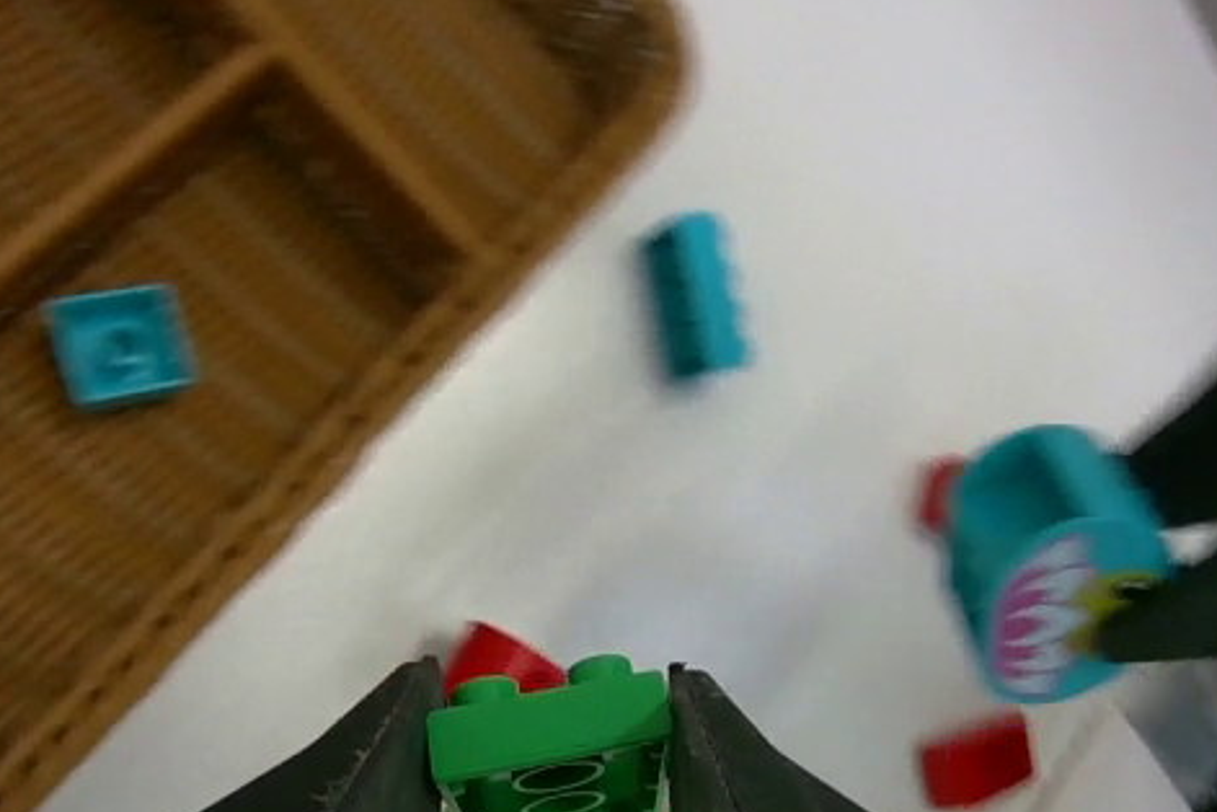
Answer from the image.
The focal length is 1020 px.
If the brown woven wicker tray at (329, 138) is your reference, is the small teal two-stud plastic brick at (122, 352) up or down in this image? down
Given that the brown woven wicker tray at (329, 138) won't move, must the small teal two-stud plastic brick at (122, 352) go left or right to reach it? right
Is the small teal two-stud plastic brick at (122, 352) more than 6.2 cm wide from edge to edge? no
